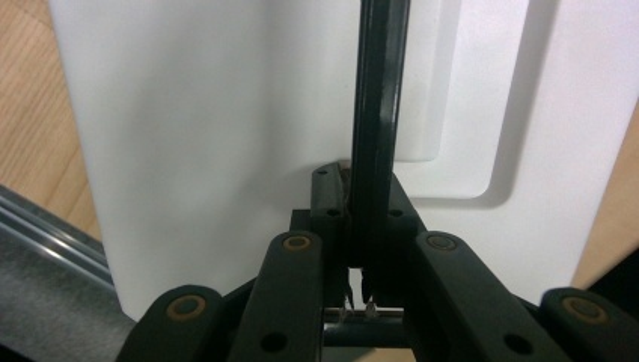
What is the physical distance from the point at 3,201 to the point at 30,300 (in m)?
0.29

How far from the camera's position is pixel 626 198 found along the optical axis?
0.16 m

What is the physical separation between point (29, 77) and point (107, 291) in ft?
3.08

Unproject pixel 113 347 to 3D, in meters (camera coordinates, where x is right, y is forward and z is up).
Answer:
(-0.602, 0.948, -0.486)

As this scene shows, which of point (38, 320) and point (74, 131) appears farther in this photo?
point (38, 320)

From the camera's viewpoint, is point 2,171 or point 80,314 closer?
point 2,171

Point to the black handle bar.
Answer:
(374,106)

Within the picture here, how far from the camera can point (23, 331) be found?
3.010 ft

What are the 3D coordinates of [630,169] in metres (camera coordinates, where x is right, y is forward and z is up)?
(0.149, 0.156, 0.006)

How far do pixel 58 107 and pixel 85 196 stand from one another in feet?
0.14

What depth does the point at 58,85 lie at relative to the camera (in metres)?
0.14

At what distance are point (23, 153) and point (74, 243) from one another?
2.834ft

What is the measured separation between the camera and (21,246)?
0.83 metres

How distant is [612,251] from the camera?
17.0cm

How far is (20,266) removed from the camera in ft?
2.79

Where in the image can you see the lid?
[210,136]

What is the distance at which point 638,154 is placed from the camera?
0.506 ft

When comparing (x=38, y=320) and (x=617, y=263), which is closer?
(x=617, y=263)

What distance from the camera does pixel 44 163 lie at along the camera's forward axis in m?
0.15
